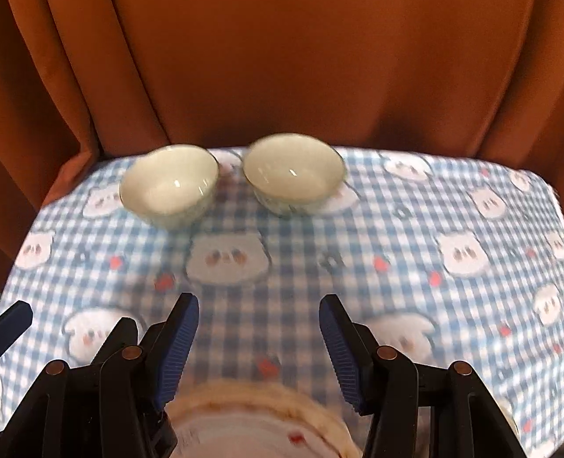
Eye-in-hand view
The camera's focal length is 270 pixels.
Q1. Looking at this photo, is the tan-rimmed plate near 260,449 farther from the camera than the surface at 145,368?
(A) No
(B) Yes
A1. (B)

Q2. How far is the tan-rimmed plate near 260,449 away from the surface at 145,368?
(A) 18 cm
(B) 33 cm
A2. (A)

Q3. the depth at the surface at 401,343?
(A) 81 cm
(B) 46 cm
(C) 142 cm
(D) 26 cm
A3. (D)

Q4. For this photo, is the surface at 464,146 or the surface at 258,401 closer to the camera?
(A) the surface at 258,401
(B) the surface at 464,146
A4. (A)

Q5. How much distance separates the camera from the surface at 133,139?
(A) 182 cm
(B) 66 cm
(C) 40 cm
(D) 110 cm
A5. (C)

